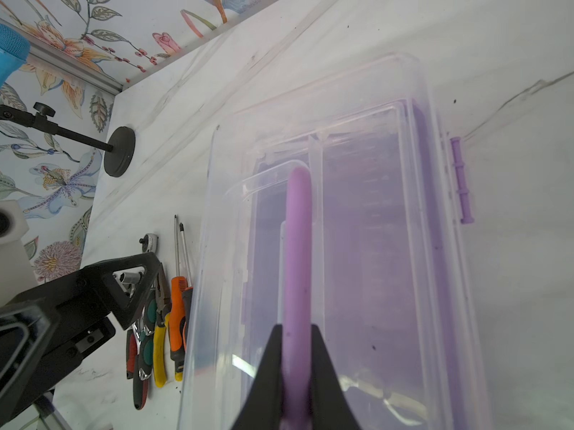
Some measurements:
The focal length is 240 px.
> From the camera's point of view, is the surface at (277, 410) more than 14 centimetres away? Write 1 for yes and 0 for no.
0
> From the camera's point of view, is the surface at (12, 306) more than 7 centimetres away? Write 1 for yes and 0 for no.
1
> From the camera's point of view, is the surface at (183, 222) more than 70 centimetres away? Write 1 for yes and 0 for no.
0
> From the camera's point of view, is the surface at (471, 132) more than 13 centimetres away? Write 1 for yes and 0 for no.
1
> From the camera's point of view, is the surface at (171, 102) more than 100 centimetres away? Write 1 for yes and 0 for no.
0
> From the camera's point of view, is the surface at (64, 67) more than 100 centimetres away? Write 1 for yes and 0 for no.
0
